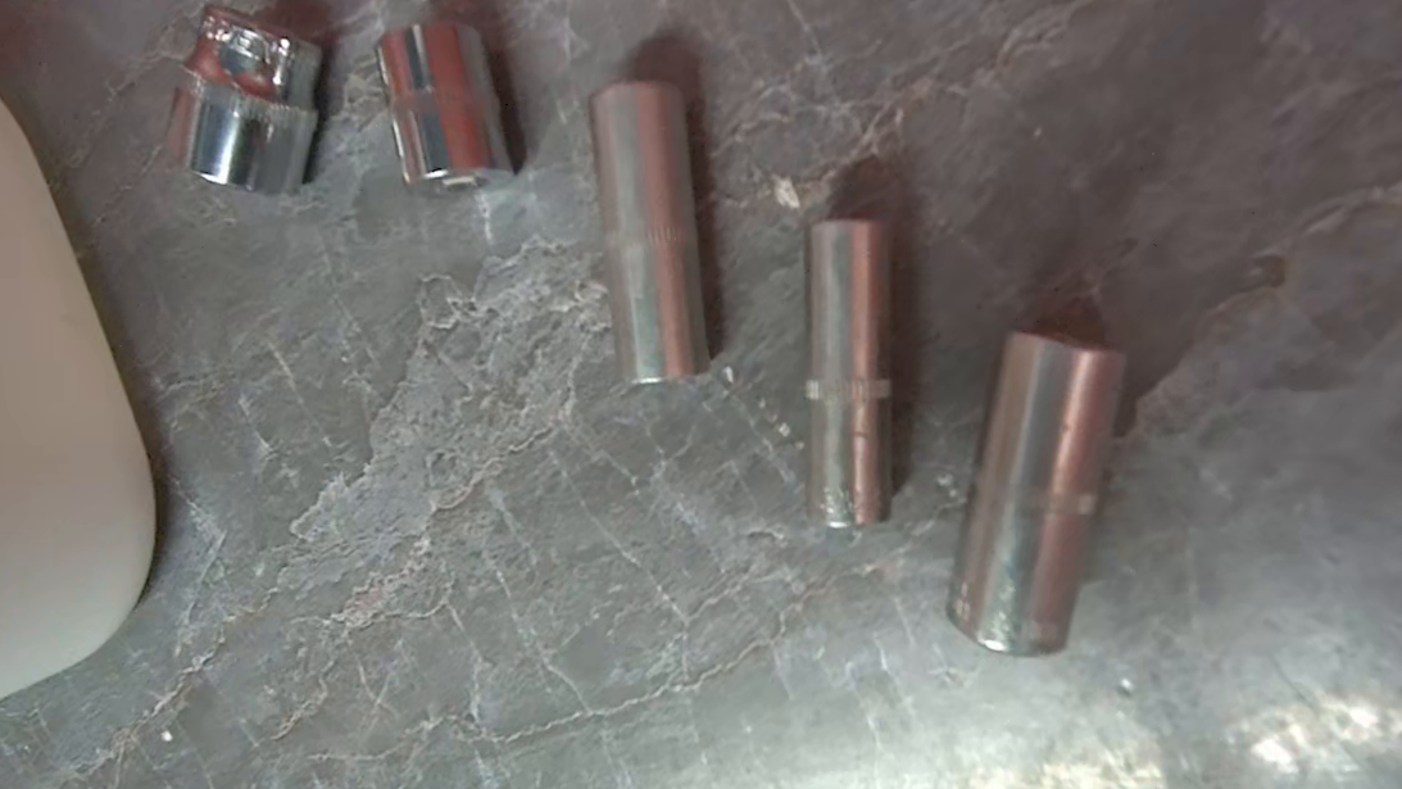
**Question:** What's the camera depth reading for the slim chrome socket at <848, 243>, in centimeters? Round it.
**Answer:** The camera is 14 centimetres from the slim chrome socket at <848, 243>.

**Question:** I'd like the distance from the camera to the shiny socket at <634, 114>. I need it in centimeters. Round it.
**Answer:** I'd estimate 15 centimetres.

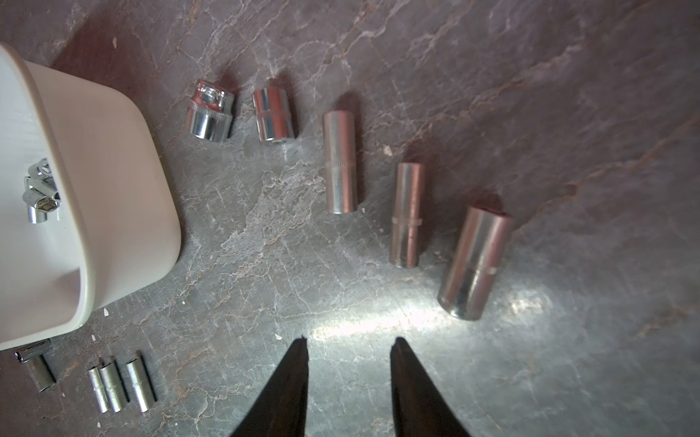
**Question:** What's the camera depth reading for the short socket at <271, 103>, in centimeters? Round it.
**Answer:** The camera is 13 centimetres from the short socket at <271, 103>.

**Question:** I'd like the distance from the camera to the slim chrome socket at <407, 220>. I need it in centimeters. Round it.
**Answer:** I'd estimate 12 centimetres.

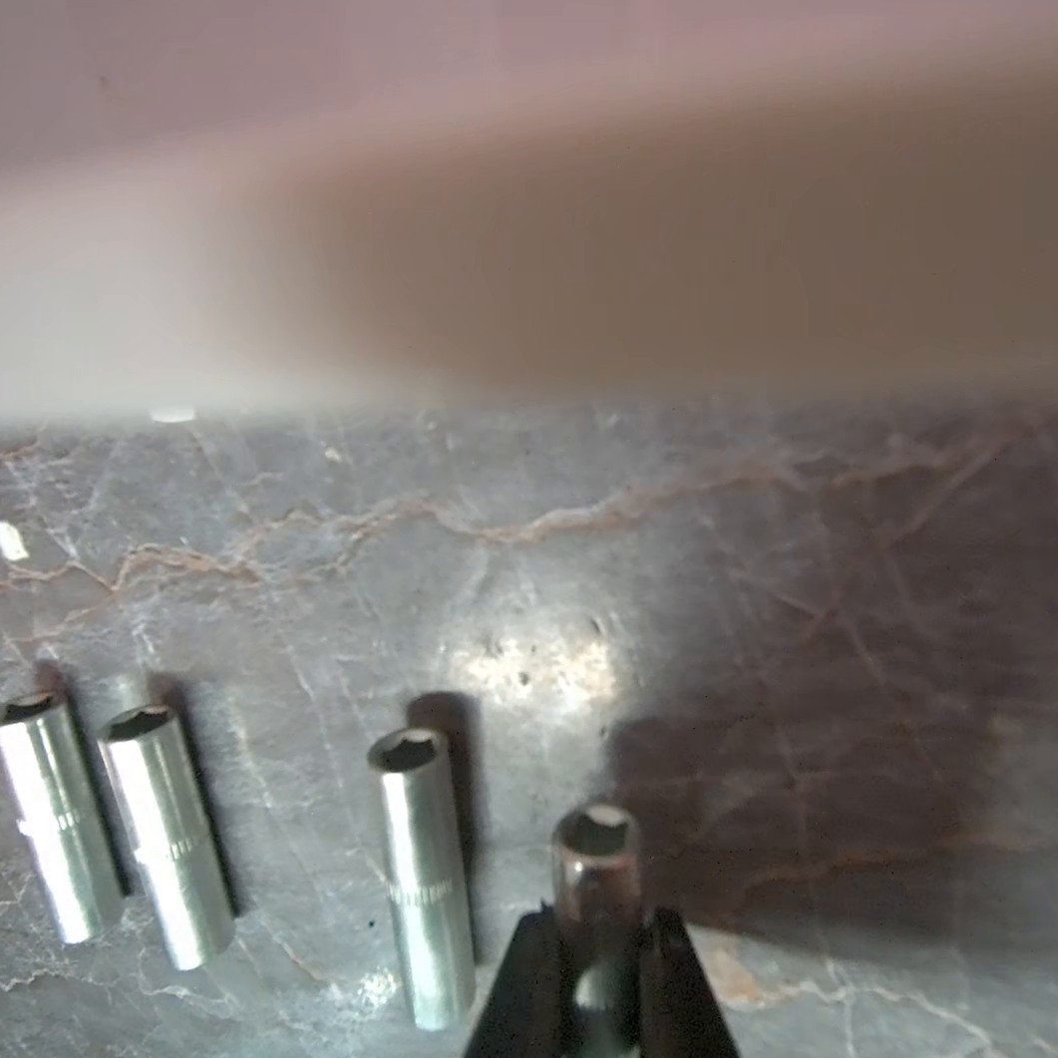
**Question:** What's the camera depth reading for the thick long socket at <145, 747>, in centimeters? Round it.
**Answer:** The camera is 11 centimetres from the thick long socket at <145, 747>.

**Question:** I'd like the distance from the camera to the thin long socket at <411, 768>. I need it in centimeters. Round it.
**Answer:** I'd estimate 10 centimetres.

